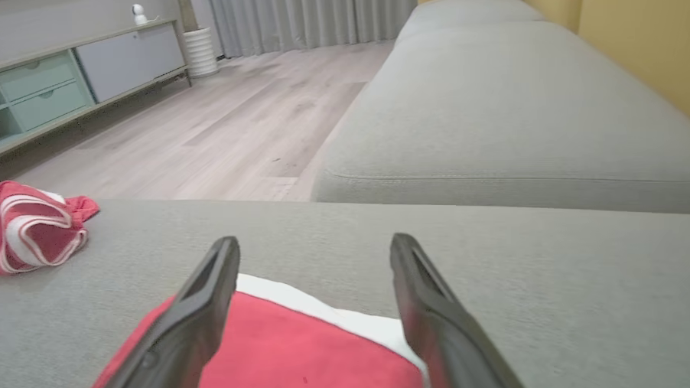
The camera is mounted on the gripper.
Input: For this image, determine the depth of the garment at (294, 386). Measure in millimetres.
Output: Maybe 168 millimetres.
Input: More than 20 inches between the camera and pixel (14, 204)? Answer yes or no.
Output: no
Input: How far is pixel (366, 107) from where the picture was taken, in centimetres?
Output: 75.4 centimetres or so.
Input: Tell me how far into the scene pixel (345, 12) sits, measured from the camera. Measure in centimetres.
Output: 351.8 centimetres.
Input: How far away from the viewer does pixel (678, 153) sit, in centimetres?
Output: About 48.6 centimetres from the camera.
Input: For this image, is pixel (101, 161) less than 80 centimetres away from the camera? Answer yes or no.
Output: no
